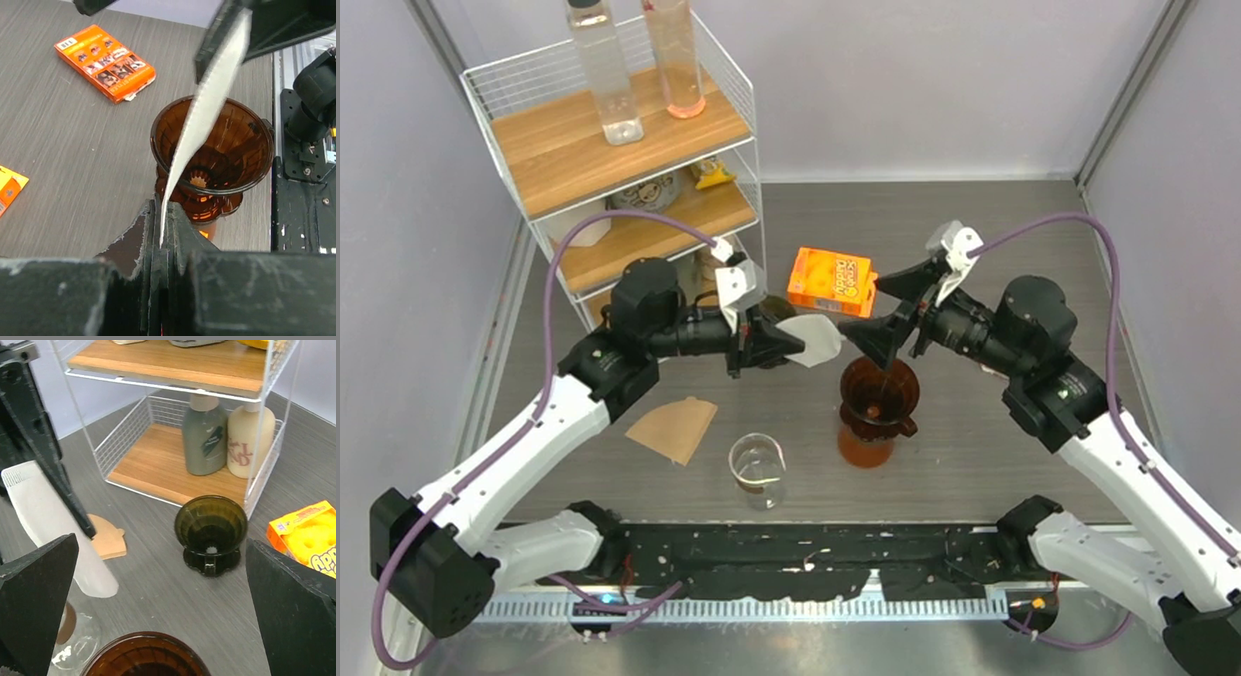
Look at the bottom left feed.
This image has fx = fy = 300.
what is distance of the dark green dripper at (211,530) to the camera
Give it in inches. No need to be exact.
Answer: 20 in
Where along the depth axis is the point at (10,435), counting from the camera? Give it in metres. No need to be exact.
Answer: 0.18 m
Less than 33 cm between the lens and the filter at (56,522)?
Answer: yes
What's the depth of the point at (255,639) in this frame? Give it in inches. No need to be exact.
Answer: 16 in
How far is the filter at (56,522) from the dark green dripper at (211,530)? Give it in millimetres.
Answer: 338 mm
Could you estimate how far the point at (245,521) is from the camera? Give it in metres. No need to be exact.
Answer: 0.43 m
